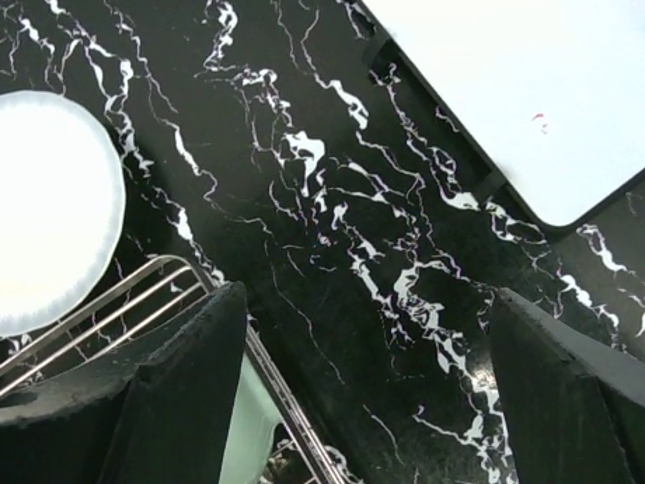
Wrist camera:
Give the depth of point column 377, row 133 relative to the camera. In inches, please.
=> 17.8
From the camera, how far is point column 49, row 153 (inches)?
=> 19.6
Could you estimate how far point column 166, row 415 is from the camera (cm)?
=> 9.7
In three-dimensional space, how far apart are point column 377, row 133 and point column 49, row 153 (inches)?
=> 11.4
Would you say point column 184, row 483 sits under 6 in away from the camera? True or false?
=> True
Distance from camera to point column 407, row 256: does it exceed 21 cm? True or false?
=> True
